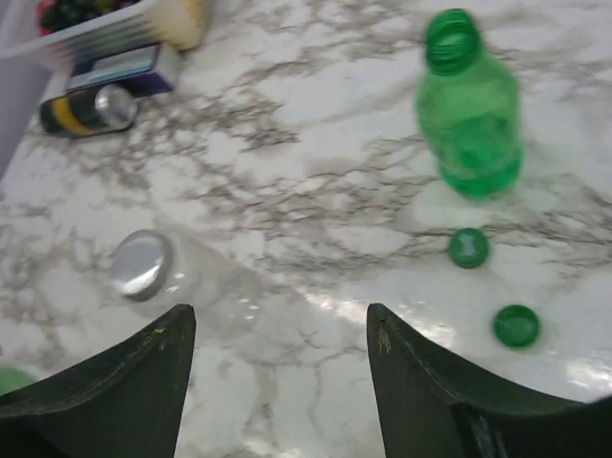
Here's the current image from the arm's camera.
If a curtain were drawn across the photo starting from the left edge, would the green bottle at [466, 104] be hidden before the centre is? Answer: no
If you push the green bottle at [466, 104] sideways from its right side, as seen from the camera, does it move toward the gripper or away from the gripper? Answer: toward the gripper
